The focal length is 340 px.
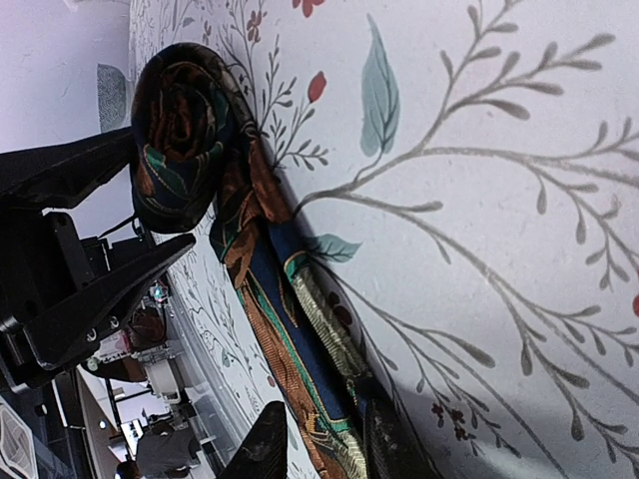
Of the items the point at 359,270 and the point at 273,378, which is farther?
the point at 273,378

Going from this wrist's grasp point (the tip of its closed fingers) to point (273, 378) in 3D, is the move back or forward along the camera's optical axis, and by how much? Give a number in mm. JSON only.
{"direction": "forward", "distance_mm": 74}

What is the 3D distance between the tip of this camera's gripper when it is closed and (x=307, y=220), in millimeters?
59

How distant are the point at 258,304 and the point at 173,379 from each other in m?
0.78

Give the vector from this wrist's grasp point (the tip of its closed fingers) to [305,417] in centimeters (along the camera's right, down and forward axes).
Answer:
(-0.7, 1.6, 2.3)

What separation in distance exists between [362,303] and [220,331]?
0.18 metres

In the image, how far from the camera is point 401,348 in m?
0.08

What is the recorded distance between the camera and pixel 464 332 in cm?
6.4

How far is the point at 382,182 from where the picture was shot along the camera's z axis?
0.244 feet

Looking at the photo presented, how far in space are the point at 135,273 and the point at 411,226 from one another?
0.10 m

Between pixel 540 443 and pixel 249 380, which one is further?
pixel 249 380

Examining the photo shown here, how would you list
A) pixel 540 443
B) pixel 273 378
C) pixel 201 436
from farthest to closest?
pixel 201 436 > pixel 273 378 > pixel 540 443

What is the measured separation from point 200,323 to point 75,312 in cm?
20.6

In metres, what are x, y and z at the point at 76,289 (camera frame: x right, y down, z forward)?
(-0.121, 0.026, 0.137)

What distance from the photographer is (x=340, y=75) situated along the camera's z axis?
7.7 centimetres

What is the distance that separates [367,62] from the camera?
0.07 meters

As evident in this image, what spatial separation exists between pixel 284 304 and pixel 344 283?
0.03 m

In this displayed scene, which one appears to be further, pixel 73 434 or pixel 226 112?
pixel 73 434

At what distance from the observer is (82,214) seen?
59.6cm

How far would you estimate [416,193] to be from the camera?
67 mm

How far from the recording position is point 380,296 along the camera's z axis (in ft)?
0.27

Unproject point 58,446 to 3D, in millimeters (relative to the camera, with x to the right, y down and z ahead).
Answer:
(-4001, 3193, 3420)

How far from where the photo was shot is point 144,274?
0.379 ft

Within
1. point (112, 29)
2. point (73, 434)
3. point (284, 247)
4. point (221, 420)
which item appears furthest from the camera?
point (73, 434)

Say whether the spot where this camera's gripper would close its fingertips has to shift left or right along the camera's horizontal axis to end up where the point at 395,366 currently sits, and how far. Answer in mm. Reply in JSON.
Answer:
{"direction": "right", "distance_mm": 18}

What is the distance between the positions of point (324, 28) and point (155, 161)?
6.9 centimetres

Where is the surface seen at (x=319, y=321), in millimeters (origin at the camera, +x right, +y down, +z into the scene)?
(0, 26, 101)
